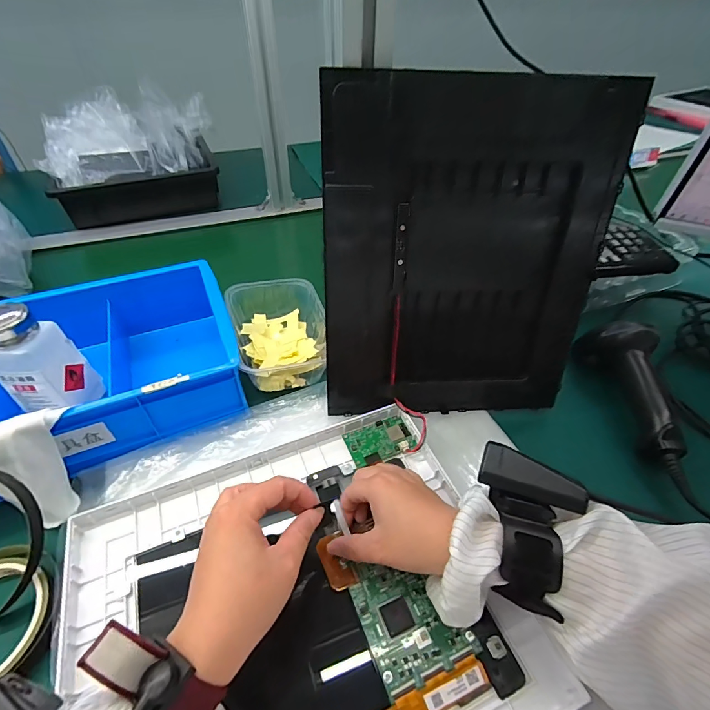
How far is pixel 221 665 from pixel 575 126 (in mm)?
409

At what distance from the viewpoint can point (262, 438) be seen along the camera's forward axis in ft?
1.283

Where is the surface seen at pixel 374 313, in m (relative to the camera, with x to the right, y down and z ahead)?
(0.018, -0.037, 0.353)

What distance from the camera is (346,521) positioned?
31.5cm

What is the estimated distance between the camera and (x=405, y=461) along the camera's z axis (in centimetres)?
37.2

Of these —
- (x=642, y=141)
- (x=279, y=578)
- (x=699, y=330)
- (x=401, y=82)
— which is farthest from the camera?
(x=642, y=141)

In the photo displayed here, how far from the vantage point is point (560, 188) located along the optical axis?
314 mm

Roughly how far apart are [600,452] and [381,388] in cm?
24.0

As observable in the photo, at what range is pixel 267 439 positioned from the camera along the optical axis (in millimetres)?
391

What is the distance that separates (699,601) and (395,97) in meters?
0.357

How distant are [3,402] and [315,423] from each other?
29.3cm

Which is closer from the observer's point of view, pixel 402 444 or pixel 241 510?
pixel 241 510

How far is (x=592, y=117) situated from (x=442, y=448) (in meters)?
0.301

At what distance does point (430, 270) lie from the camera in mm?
338

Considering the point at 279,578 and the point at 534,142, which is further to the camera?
the point at 534,142

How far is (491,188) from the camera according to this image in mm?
311

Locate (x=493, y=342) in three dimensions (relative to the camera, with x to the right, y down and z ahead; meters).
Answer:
(0.137, -0.012, 0.389)

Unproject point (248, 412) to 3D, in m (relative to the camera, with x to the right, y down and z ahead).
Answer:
(-0.110, 0.060, 0.407)

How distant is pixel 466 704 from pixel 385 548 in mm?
107

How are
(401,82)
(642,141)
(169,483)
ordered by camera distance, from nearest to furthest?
(401,82), (169,483), (642,141)

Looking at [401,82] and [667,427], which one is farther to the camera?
[667,427]

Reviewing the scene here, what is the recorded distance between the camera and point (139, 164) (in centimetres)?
70.9

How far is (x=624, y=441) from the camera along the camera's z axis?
40.1cm
